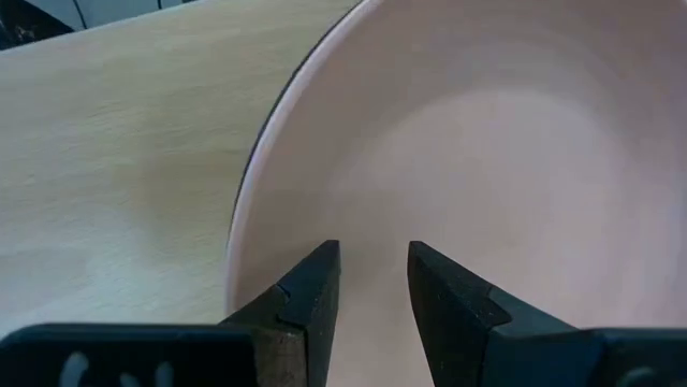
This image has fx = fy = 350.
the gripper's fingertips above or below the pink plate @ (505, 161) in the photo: below
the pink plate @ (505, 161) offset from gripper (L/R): right: 5 cm
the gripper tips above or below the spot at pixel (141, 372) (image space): above
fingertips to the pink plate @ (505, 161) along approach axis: 4 cm
